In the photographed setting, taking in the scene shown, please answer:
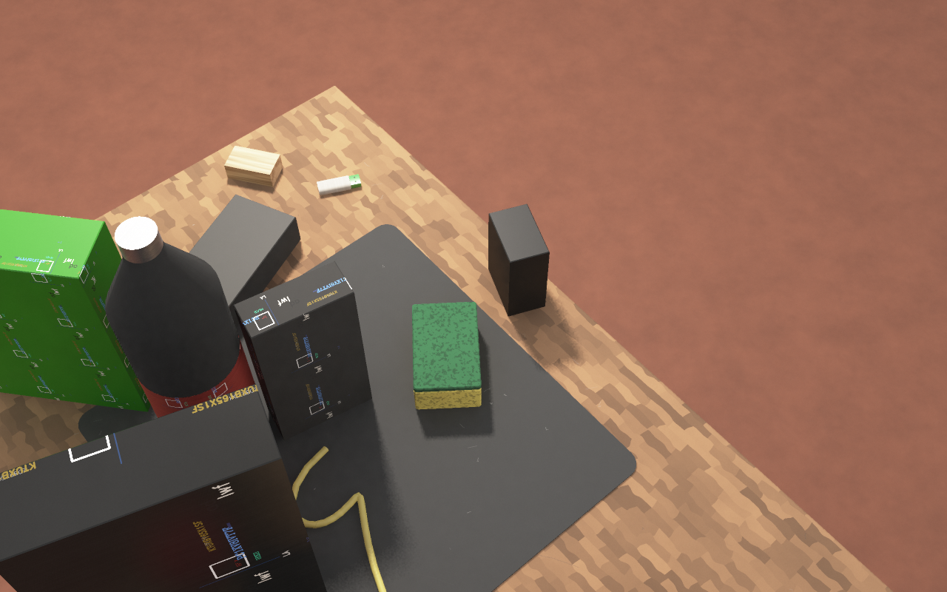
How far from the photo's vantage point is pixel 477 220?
45.51 inches

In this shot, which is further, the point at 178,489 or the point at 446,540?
the point at 446,540

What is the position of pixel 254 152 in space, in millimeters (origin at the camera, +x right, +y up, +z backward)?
(-247, 161, -1189)

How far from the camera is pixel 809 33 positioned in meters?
2.294

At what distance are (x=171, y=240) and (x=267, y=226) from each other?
12.0 cm

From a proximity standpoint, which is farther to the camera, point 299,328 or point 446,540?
point 446,540

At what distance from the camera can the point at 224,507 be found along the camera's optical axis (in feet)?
2.243

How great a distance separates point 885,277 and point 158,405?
145.2 centimetres

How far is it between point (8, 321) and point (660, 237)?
4.265ft

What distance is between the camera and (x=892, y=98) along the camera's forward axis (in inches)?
85.69

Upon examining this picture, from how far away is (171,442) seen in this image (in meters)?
0.671

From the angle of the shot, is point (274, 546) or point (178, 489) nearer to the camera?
point (178, 489)

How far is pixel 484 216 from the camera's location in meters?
2.002

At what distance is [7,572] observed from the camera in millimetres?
639

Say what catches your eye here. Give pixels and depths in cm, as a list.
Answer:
- bottle [173,322]: 78.1 cm

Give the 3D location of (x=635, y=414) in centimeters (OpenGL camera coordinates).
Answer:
(15.5, -11.3, -101.6)

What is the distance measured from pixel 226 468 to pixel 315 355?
0.266m

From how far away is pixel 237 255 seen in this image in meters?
1.080
